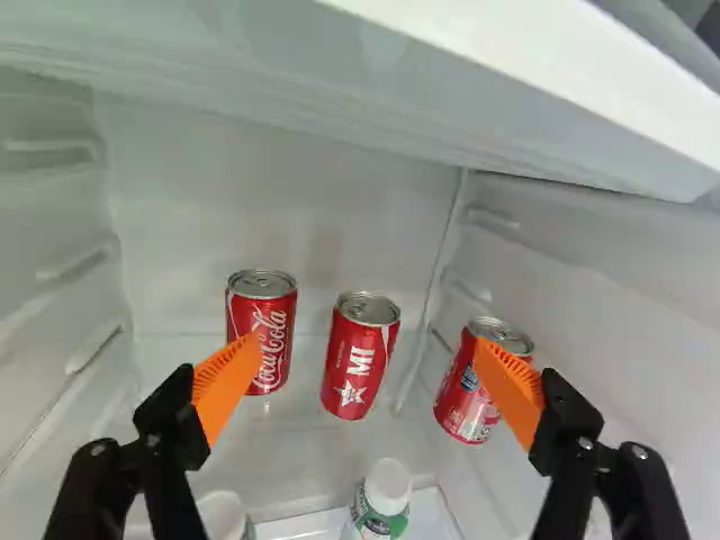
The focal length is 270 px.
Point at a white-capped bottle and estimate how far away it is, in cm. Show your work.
Pixel: (378, 512)
Endpoints: (354, 495), (409, 511)
Apparent size = √((409 − 354)² + (511 − 495)²) = 57 px
Real size ≈ 4.9 cm
Distance = focal length × real size ÷ apparent size = 270 × 4.9 ÷ 57 = 23.2 cm
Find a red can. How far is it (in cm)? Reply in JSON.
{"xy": [261, 297], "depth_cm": 20.5}
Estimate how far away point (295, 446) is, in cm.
37.4
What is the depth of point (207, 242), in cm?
28.2
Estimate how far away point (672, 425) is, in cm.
15.8
